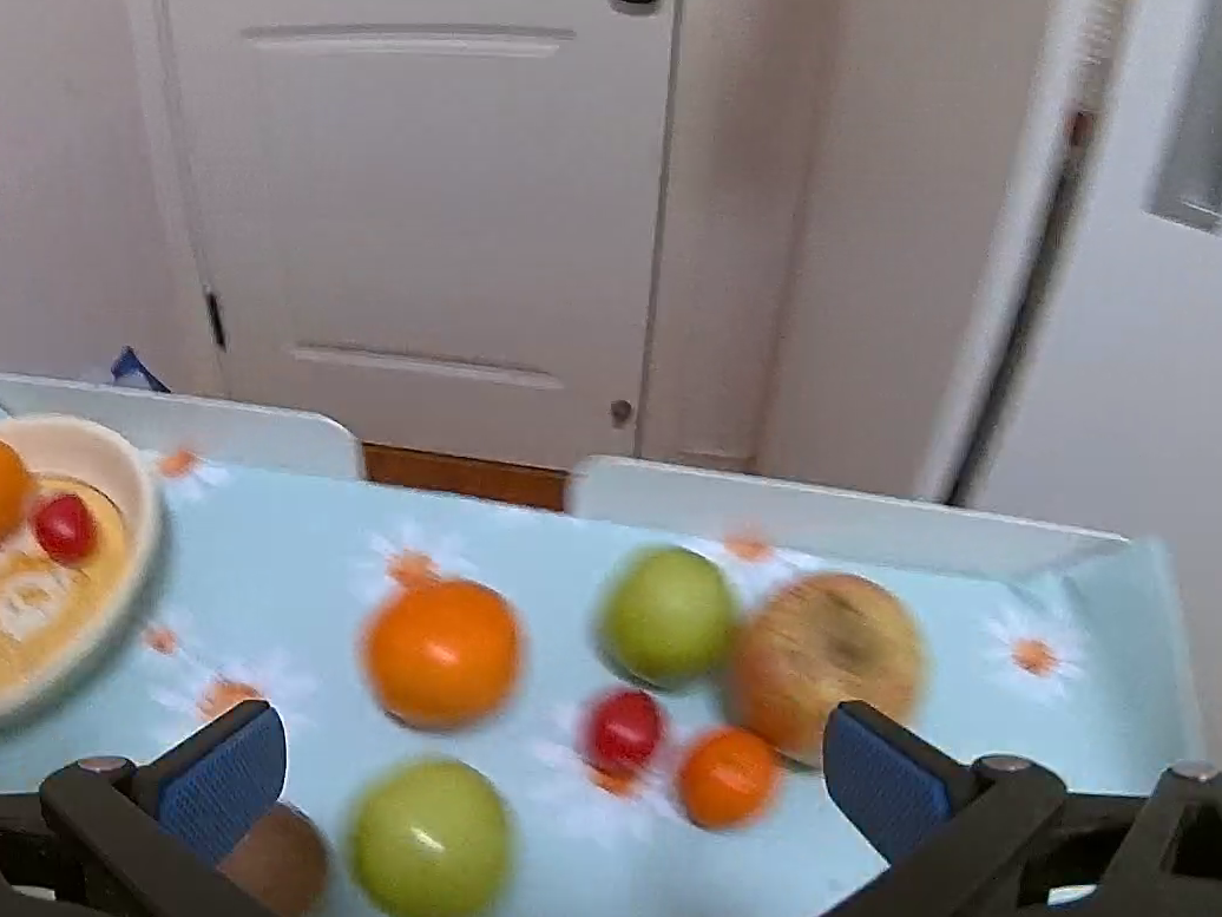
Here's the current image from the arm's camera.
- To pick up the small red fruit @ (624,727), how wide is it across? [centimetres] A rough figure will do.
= 3
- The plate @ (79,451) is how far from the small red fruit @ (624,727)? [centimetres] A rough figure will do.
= 31
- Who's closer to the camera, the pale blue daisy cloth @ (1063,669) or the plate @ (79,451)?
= pale blue daisy cloth
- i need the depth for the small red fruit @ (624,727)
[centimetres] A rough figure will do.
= 31
